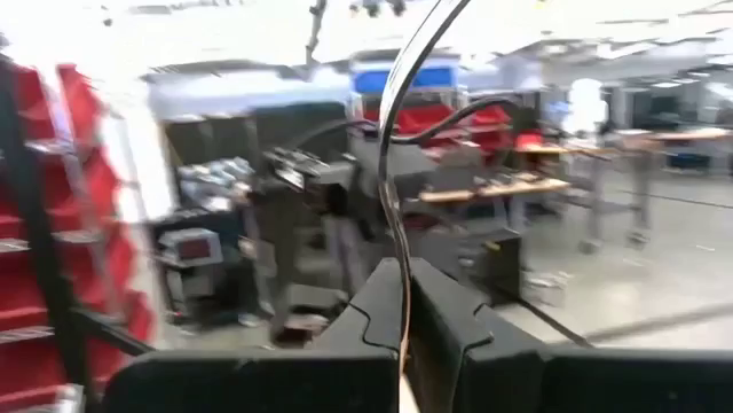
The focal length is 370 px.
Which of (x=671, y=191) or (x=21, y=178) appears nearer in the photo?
(x=21, y=178)

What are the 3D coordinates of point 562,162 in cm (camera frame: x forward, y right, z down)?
(376.8, 200.1, -46.9)

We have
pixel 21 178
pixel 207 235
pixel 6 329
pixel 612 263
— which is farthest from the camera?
pixel 612 263

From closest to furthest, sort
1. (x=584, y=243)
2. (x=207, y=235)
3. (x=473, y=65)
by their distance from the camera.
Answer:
1. (x=207, y=235)
2. (x=584, y=243)
3. (x=473, y=65)

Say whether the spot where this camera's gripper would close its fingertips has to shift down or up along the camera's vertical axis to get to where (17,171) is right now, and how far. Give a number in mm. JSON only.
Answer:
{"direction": "up", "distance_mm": 74}

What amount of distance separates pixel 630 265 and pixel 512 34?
9.907ft

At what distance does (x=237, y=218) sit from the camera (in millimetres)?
2675

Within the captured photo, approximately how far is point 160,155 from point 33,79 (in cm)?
304.8

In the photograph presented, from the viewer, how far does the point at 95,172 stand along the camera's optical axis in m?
1.502

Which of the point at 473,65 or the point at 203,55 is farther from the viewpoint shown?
the point at 473,65

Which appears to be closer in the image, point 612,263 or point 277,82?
point 612,263

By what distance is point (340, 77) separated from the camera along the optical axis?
14.229ft

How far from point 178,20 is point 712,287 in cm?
522.3

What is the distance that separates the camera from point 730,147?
4.582 meters

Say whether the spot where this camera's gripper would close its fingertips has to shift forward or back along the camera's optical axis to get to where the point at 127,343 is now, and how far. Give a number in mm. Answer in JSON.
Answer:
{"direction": "forward", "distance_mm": 519}

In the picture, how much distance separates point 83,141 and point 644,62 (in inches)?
229.81

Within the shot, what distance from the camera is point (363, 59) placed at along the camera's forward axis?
431.8cm

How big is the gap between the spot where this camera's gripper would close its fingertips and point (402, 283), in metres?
0.022

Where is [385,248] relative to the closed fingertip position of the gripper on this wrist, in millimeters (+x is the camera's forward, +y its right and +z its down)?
(206, 4, 16)

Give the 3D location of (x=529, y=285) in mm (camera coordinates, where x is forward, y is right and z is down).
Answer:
(2908, 1280, 607)

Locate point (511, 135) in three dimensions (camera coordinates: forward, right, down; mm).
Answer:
(4042, 1576, -791)

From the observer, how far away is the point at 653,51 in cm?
460.7

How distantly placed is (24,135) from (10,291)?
1.321 m

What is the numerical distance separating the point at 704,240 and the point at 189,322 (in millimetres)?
4585

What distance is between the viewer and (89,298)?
144.6 cm

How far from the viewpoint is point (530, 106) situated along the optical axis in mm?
4582

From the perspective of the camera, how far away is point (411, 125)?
3916 mm
